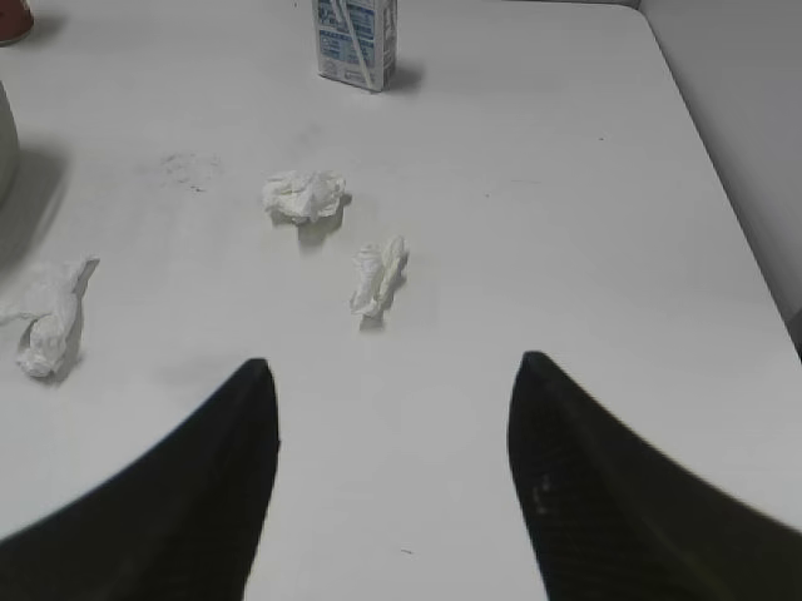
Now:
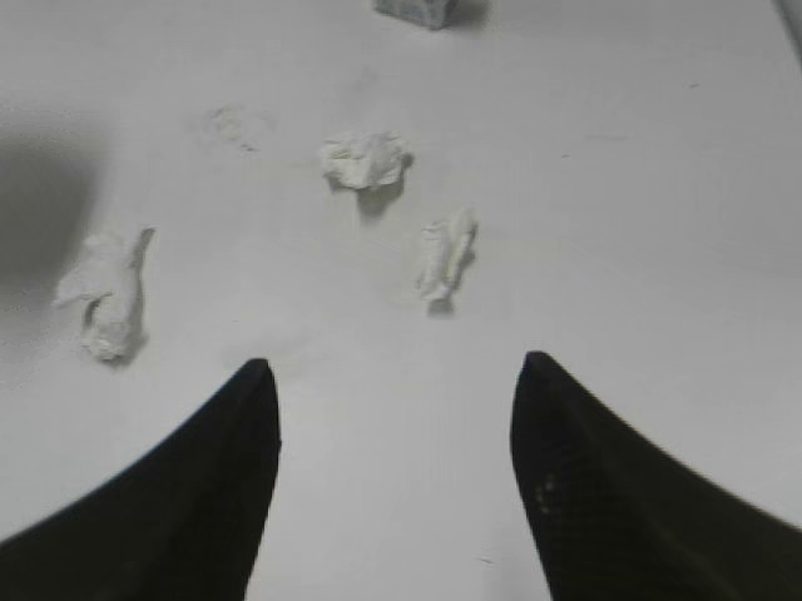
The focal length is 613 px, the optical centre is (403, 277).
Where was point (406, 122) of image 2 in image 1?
[345, 166]
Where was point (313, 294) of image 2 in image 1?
[252, 314]
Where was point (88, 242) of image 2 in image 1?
[33, 268]
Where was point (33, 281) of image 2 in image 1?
out of view
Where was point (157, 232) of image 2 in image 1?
[100, 261]
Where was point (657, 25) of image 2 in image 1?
[568, 91]
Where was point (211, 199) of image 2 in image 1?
[157, 232]
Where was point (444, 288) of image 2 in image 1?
[375, 302]
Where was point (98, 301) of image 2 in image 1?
[38, 319]
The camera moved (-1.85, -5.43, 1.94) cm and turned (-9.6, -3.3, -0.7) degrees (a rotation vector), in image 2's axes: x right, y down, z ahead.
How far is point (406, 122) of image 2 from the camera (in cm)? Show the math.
In image 1: (345, 166)
Lens distortion: small
Corrected for the turn = (345, 166) rotated by (9.6, 3.3, 0.7) degrees = (381, 56)
Shift in y = 56 − 122 = -66 px
Pixels from centre = 56 − 277 = -221 px
Depth = (focal length × move down − pixels from centre × move ahead) ÷ shift = (613 × (-5.43) − (-221) × 1.94) ÷ (-66) = (-3328.59 − (-428.74)) ÷ (-66) = -2899.85 ÷ (-66) = 43.9 cm
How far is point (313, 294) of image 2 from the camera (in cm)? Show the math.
In image 1: (252, 314)
Lens distortion: small
Corrected for the turn = (252, 314) rotated by (9.6, 3.3, 0.7) degrees = (289, 210)
Shift in y = 210 − 294 = -84 px
Pixels from centre = 210 − 277 = -67 px
Depth = (focal length × move down − pixels from centre × move ahead) ÷ shift = (613 × (-5.43) − (-67) × 1.94) ÷ (-84) = (-3328.59 − (-129.98)) ÷ (-84) = -3198.61 ÷ (-84) = 38.1 cm
